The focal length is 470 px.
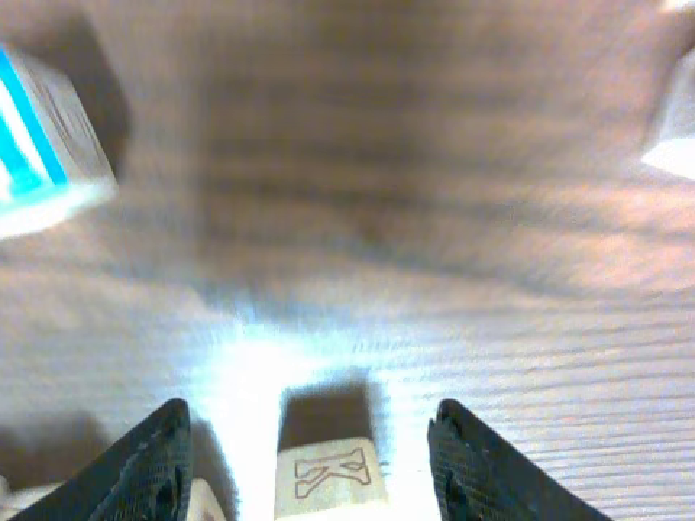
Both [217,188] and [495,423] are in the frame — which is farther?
[495,423]

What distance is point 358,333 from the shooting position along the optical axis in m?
0.139

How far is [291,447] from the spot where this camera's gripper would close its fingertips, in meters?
0.053

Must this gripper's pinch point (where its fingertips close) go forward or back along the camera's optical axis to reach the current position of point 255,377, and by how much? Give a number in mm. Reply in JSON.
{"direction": "forward", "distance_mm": 42}

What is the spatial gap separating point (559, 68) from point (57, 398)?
0.170 metres

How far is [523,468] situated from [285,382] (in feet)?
0.270

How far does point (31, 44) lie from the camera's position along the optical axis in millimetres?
114

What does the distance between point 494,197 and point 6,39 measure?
137mm

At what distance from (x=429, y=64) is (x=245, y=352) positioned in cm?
9.5

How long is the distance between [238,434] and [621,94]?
0.147 m

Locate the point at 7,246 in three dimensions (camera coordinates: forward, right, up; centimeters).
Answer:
(12.1, -9.4, 0.4)

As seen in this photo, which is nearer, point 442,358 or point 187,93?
point 187,93

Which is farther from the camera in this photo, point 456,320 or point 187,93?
point 456,320

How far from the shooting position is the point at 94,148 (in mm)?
114

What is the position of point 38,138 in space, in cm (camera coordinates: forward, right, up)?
(9.1, -6.4, 2.5)

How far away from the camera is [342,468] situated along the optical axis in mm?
131

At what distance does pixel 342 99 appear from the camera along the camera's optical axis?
0.127 meters

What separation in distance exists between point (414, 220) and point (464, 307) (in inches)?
1.18

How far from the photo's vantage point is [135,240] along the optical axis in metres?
0.126

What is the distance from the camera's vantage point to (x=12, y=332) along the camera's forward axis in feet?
0.410

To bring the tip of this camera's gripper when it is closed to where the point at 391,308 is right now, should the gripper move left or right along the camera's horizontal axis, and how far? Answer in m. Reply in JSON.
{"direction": "right", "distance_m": 0.022}

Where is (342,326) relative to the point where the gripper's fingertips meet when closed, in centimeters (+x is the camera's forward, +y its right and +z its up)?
(4.3, 0.7, 1.5)

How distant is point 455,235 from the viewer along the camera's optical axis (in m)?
0.137

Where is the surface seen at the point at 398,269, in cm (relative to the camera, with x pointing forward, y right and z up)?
(13.7, 1.4, -0.3)

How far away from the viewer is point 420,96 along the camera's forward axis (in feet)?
0.425
